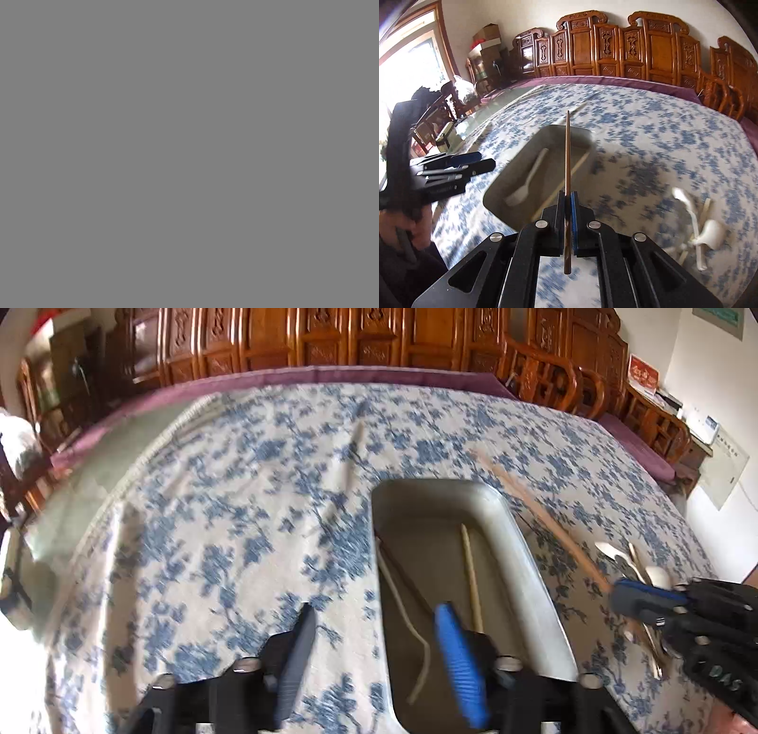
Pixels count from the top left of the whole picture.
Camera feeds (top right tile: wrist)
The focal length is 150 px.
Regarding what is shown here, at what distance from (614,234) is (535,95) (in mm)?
678

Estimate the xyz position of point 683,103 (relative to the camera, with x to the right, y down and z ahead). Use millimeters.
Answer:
(444, -219, 399)

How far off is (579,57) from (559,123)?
1.119 m

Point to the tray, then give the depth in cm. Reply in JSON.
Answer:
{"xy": [549, 129], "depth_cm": 30.2}

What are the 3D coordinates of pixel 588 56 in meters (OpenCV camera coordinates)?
(0.185, -0.932, 1.067)

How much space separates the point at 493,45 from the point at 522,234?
7.199 ft

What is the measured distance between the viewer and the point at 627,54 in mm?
886

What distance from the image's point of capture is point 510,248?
65 millimetres

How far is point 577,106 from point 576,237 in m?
0.444

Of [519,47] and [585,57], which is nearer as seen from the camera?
[585,57]

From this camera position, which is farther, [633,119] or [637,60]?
[637,60]

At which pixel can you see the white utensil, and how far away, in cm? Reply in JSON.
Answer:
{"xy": [520, 193], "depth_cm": 23.6}

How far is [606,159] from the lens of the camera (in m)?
0.279

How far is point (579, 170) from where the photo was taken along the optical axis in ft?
0.692

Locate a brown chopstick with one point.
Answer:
(567, 154)

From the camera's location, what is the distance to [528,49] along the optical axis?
1320 mm

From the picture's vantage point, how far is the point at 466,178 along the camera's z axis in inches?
5.33

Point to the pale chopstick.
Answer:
(580, 163)

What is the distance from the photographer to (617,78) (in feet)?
3.241

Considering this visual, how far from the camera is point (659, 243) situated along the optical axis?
0.494ft

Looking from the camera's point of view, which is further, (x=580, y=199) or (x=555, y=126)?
(x=555, y=126)
